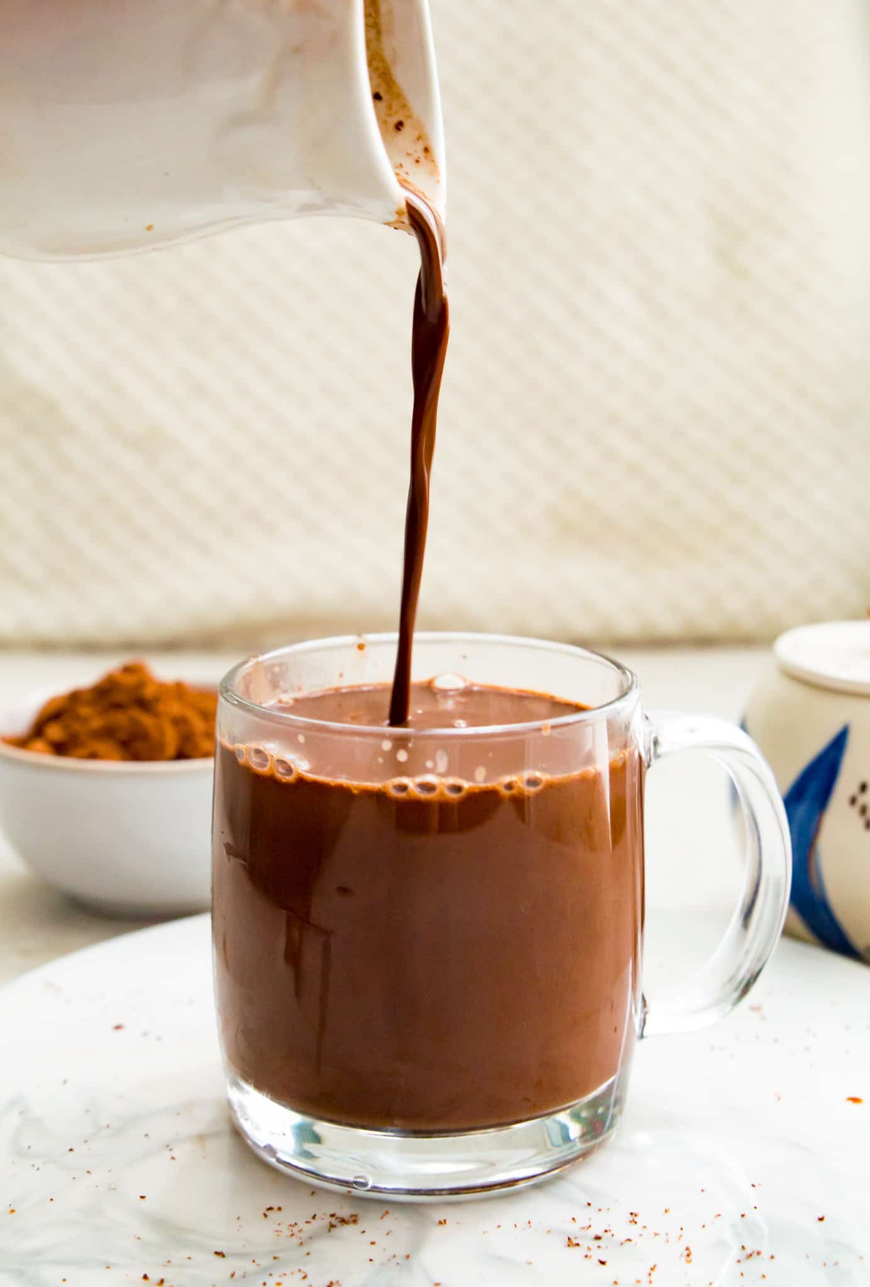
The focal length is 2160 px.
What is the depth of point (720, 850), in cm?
59.3
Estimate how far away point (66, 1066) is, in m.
0.461
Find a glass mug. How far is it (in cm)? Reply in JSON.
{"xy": [452, 915], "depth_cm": 40.5}
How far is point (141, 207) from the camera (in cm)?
41.1
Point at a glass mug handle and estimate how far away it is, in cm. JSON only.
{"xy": [757, 876], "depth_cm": 44.9}
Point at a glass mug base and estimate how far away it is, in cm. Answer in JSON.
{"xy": [423, 1154], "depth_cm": 41.2}
